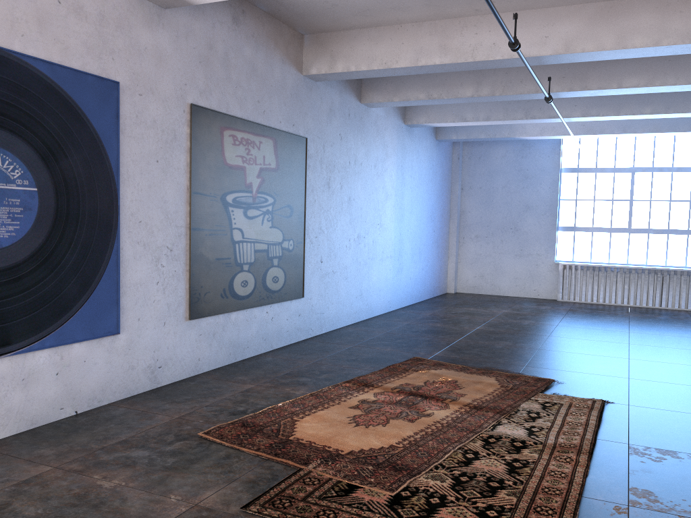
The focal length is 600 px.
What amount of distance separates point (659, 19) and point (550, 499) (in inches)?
197

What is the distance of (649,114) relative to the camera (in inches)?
375

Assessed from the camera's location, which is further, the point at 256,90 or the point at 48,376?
the point at 256,90

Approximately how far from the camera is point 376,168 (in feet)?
33.0

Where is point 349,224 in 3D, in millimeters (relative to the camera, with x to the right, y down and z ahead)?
(-336, -726, 9207)

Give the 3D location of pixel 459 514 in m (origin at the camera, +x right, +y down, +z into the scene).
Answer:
(0.48, 1.32, 3.25)

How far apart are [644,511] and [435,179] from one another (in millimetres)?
10288

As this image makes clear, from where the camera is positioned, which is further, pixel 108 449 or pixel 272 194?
pixel 272 194

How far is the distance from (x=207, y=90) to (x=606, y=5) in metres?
4.21

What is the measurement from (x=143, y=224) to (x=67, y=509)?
8.95ft

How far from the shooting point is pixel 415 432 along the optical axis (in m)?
4.49

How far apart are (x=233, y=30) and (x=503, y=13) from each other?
296cm

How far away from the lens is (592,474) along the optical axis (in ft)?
12.8

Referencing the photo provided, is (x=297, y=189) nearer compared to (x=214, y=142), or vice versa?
(x=214, y=142)

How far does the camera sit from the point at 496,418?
487cm

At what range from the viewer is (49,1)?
4.34m

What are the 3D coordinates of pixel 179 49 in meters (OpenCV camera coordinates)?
(-1.80, -2.08, 5.59)

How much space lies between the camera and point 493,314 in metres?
11.0

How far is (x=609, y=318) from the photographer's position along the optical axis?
1093 centimetres

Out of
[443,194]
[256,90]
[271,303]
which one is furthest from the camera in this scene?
[443,194]

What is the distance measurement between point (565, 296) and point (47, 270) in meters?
11.2

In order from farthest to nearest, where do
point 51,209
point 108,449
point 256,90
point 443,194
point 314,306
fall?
1. point 443,194
2. point 314,306
3. point 256,90
4. point 51,209
5. point 108,449

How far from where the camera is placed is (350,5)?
655 cm
